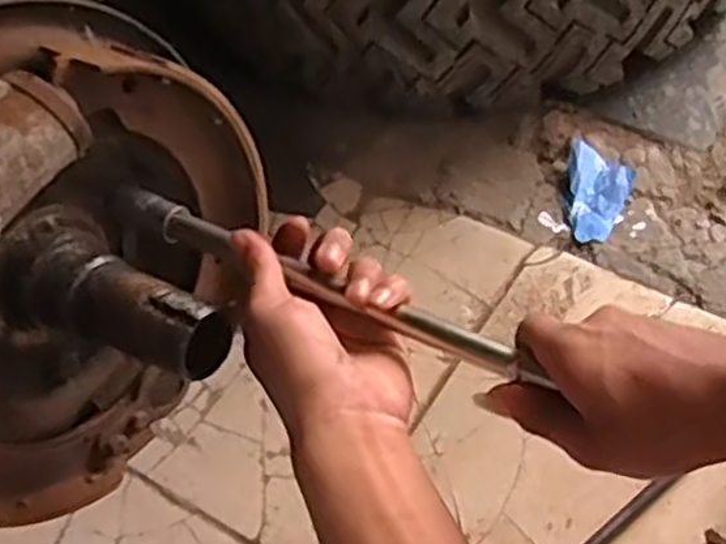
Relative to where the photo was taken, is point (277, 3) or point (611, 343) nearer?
point (611, 343)

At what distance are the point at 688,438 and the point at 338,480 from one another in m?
0.15

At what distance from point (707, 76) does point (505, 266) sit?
33.2 centimetres

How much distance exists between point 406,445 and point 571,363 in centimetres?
8.8

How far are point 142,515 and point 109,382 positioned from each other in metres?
0.32

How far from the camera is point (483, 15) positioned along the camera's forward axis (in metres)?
0.86

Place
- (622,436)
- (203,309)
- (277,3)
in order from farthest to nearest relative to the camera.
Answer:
(277,3) > (203,309) > (622,436)

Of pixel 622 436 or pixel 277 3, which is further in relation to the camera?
pixel 277 3

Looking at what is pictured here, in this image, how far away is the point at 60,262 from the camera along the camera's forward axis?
469 millimetres

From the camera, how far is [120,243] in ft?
1.72

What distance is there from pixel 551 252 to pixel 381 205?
0.20 meters

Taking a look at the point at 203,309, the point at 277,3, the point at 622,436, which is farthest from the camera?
the point at 277,3

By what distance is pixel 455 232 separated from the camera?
36.07 inches

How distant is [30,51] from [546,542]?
0.52 meters

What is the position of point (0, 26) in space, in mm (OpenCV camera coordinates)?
(-158, -108, 436)

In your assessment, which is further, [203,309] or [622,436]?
[203,309]

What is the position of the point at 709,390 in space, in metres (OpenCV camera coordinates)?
(0.137, 0.047, 0.325)

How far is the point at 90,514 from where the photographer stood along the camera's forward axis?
82.2 centimetres

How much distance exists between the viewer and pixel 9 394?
496 millimetres

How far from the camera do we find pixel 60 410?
1.716 feet

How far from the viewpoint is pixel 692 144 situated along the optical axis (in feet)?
2.96

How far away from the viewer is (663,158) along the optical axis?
902 mm

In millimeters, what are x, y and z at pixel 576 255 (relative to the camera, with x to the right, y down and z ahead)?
(216, -17, 857)
